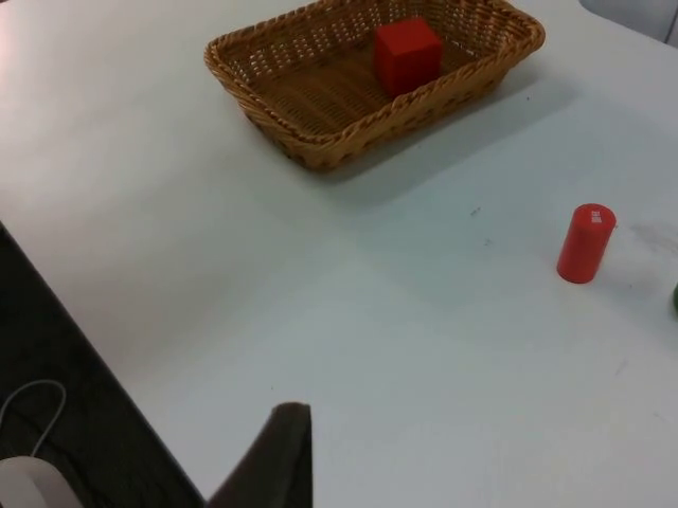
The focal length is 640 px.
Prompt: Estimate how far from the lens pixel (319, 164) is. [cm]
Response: 56.5

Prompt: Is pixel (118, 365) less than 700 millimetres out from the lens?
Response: Yes

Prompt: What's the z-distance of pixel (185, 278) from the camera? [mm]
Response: 515

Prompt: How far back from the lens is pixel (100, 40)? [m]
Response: 0.754

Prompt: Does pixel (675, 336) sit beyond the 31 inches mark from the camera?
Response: No

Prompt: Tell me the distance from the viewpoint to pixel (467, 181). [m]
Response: 0.577

